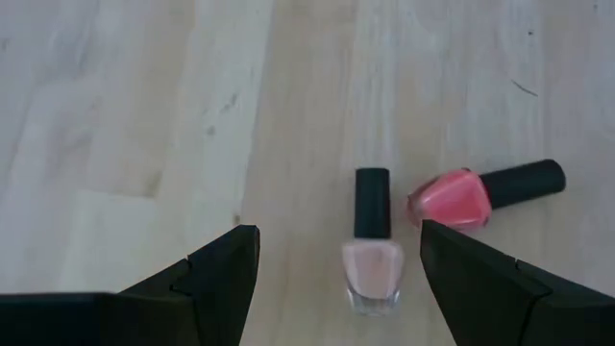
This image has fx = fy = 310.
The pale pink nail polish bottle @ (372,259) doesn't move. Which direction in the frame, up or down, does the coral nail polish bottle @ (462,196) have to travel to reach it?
down
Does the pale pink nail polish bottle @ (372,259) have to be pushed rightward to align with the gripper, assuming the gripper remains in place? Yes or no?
No.
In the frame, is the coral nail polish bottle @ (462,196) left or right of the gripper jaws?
right
